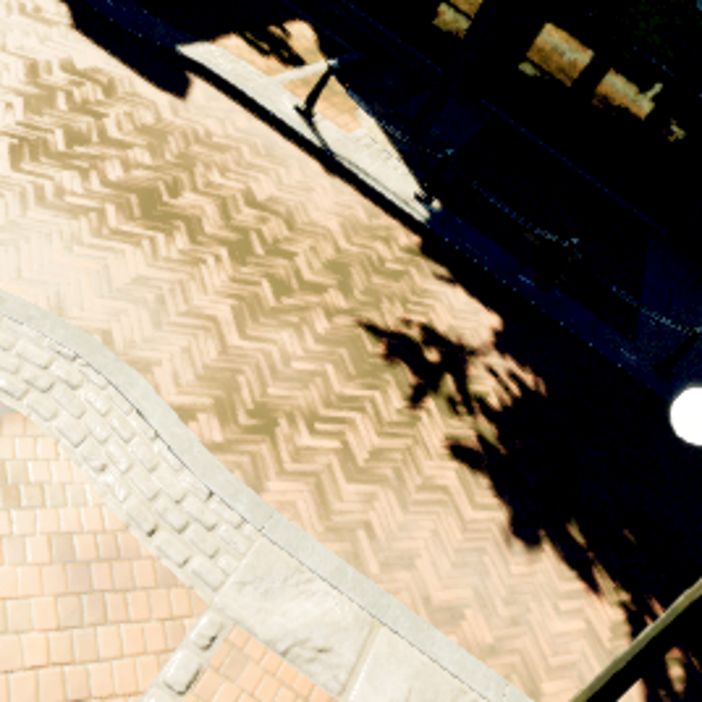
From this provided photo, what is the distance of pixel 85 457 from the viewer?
601cm

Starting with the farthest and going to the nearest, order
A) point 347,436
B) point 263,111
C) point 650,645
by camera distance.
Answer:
point 263,111
point 347,436
point 650,645

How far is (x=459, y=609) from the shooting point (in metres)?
6.72

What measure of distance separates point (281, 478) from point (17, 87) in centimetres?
494

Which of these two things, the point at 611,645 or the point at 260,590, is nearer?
the point at 260,590

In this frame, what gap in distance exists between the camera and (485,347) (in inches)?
377

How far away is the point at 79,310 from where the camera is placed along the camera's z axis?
6.99 metres

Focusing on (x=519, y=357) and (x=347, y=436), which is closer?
(x=347, y=436)

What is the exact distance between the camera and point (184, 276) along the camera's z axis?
789 centimetres

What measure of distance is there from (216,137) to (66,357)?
13.9ft

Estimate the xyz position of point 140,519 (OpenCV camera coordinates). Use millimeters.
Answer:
(-1258, 982, 5796)

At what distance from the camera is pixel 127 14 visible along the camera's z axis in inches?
433

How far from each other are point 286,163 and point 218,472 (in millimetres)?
5099

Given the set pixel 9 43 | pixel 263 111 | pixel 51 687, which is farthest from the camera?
pixel 263 111

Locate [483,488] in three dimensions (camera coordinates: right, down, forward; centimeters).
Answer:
(123, 119, 783)

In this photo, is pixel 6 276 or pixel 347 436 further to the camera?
pixel 347 436

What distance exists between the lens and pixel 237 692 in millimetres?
5345

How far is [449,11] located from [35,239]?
10828 millimetres

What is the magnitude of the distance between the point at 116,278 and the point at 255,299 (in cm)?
128

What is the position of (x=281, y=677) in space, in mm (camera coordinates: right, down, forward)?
(-353, 1855, 5532)

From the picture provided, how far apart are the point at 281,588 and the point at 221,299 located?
2.89 meters

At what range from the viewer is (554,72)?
49.7ft

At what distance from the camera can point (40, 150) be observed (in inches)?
321
